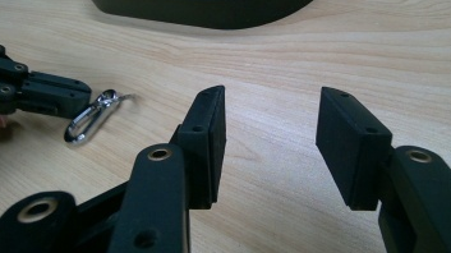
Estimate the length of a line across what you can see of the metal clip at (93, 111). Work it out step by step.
True size: about 1.5 cm
Edges: (88, 106), (102, 121)
Size in the image = sqrt((102 - 88)^2 + (121 - 106)^2) = 21 px
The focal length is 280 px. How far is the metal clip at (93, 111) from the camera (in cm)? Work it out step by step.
Distance from the camera = focal length * true size / size in the image = 280 * 1.5 / 21 = 20.0 cm
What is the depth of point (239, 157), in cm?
15.7
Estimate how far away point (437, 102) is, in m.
0.148
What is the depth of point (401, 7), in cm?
20.0
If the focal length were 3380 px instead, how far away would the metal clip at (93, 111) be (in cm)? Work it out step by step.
Distance from the camera = focal length * true size / size in the image = 3380 * 1.5 / 21 = 241.4 cm
